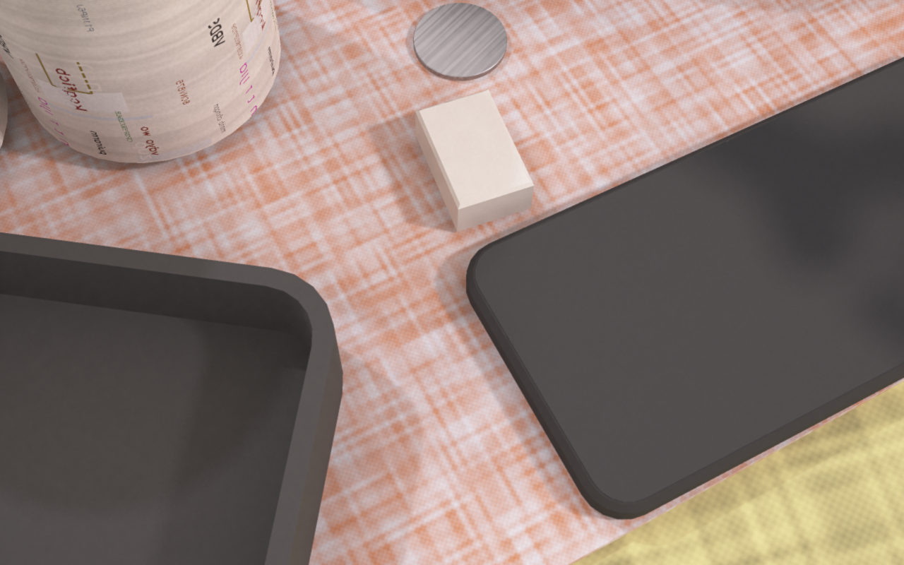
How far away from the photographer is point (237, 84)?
26.6 centimetres

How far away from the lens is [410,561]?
0.23 meters

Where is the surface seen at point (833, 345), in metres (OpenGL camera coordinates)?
(0.086, -0.014, -0.251)

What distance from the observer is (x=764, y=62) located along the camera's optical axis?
297mm

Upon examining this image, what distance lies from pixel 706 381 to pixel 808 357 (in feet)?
0.08

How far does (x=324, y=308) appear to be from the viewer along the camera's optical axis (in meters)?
0.23

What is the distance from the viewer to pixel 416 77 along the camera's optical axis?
29.3 cm

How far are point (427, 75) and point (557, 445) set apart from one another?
0.356 ft

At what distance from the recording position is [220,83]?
0.26m

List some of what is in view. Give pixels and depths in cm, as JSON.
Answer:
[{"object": "coin", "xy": [460, 42], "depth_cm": 29.6}]

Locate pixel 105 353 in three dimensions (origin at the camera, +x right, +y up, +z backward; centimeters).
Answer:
(-7.9, -1.6, -25.3)

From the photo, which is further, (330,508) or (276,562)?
(330,508)

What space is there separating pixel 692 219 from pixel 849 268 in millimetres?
38

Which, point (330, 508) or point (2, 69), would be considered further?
point (2, 69)

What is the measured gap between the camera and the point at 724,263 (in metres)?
0.26

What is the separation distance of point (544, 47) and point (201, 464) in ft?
0.47

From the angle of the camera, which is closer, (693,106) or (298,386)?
(298,386)

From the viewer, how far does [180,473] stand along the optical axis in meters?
0.24
